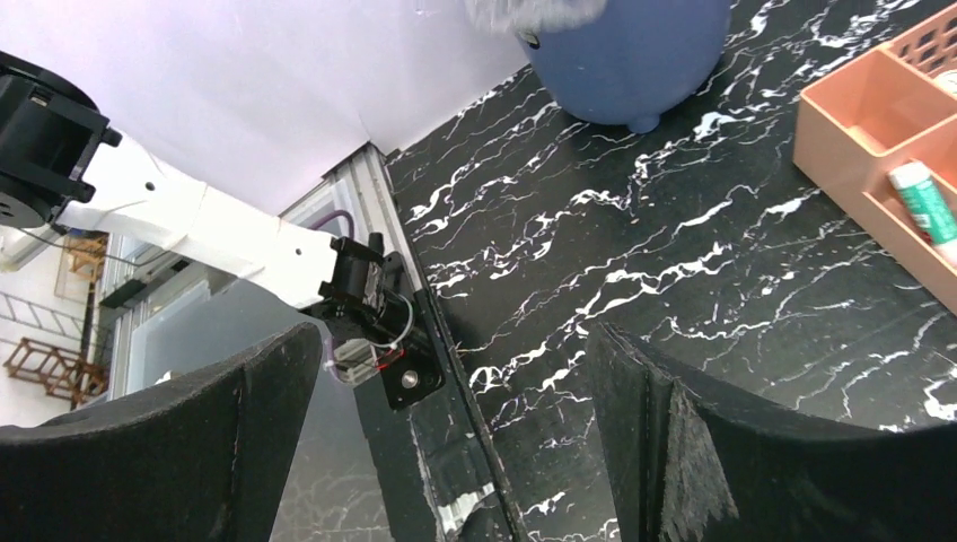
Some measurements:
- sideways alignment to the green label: Right: 0.323 m
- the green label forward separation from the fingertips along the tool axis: 0.172 m
